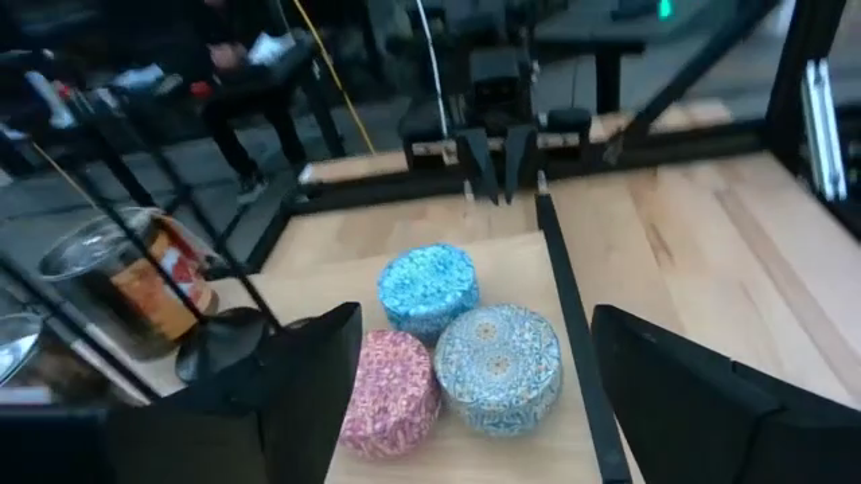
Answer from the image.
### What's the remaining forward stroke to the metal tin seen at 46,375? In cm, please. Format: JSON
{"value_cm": 9.0}

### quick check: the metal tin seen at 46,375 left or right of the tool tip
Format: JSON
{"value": "left"}

